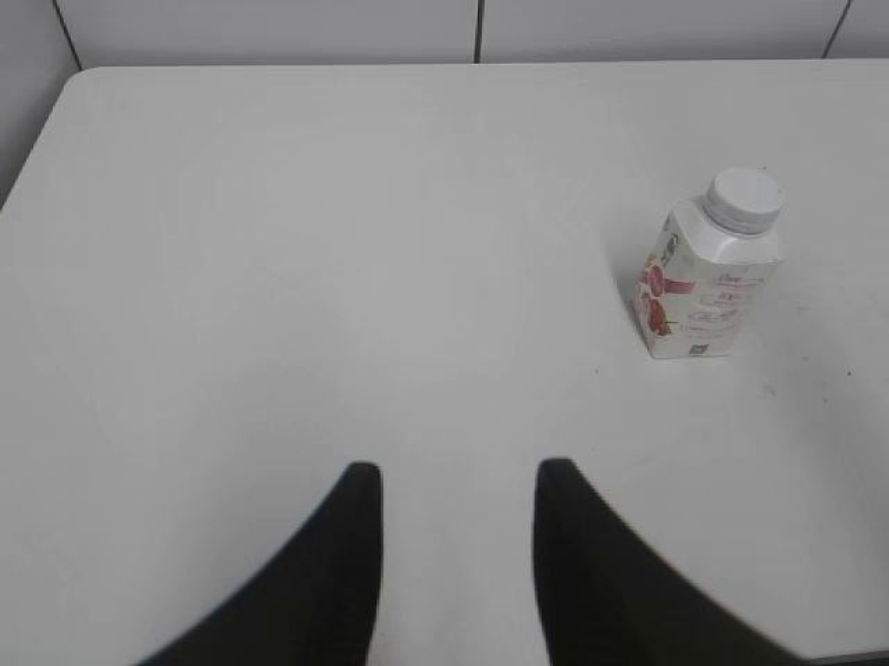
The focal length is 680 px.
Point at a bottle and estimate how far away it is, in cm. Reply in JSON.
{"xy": [704, 292], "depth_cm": 38.8}
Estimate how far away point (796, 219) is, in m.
0.53
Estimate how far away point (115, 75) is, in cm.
64.3
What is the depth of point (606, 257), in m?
0.49
